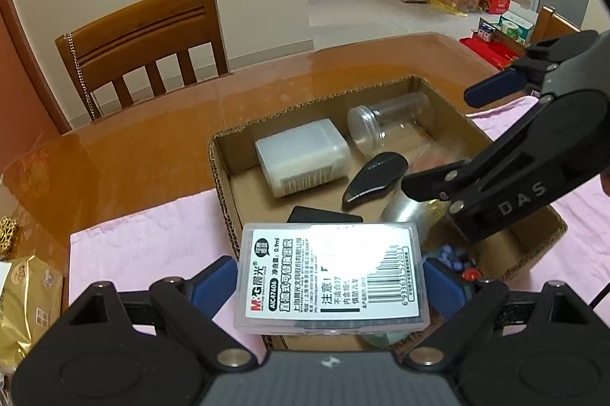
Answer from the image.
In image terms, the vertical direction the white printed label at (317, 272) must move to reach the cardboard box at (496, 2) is up.
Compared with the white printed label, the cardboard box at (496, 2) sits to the right in the photo.
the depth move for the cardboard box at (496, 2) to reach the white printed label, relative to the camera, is closer
